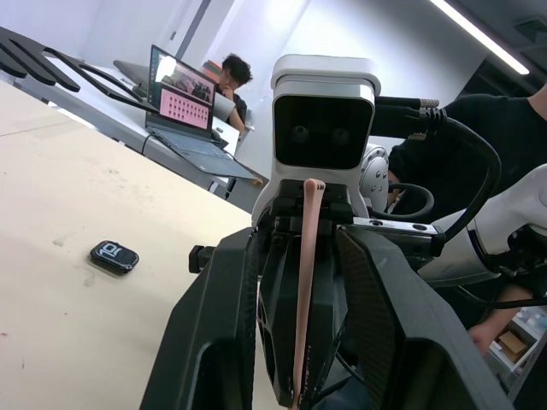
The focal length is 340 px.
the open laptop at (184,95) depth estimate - 1.014 m
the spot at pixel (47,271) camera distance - 0.267 m
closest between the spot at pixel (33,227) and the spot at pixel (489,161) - The spot at pixel (489,161)
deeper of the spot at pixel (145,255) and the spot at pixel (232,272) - The spot at pixel (145,255)
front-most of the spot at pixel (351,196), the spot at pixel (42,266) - The spot at pixel (351,196)
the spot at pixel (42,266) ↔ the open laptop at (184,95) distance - 0.840 m
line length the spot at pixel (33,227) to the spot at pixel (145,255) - 0.104 m
